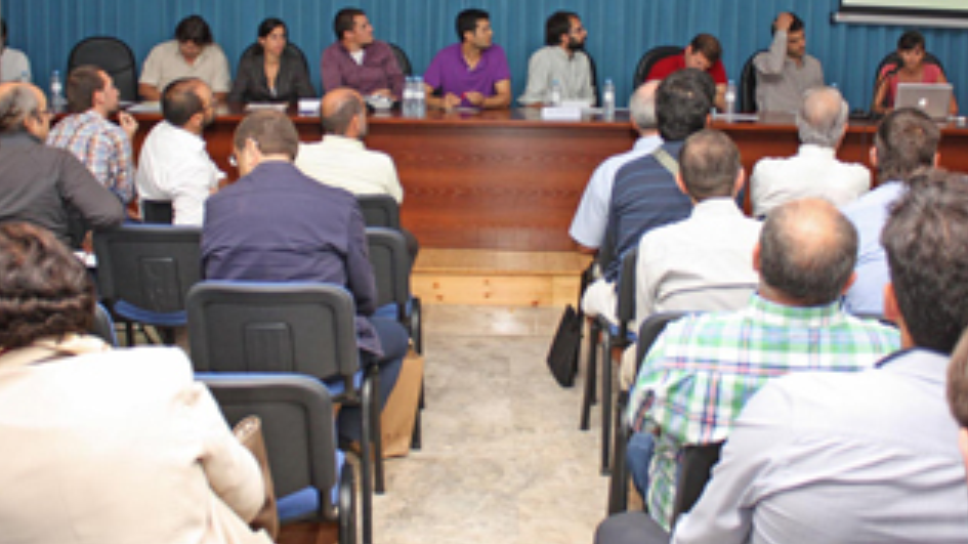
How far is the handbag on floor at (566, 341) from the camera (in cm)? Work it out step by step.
Edges: (570, 304), (561, 386)
Real size ~ 33.1 cm
Apparent size = sqrt((570 - 561)**2 + (386 - 304)**2) = 82 px
Focal length ~ 960 px
Distance = focal length * real size / apparent size = 960 * 33.1 / 82 = 387.5 cm
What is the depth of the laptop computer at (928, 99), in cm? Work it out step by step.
Edges: (894, 101), (954, 101)
Real size ~ 34.3 cm
Apparent size = 954 - 894 = 60 px
Distance = focal length * real size / apparent size = 960 * 34.3 / 60 = 548.8 cm
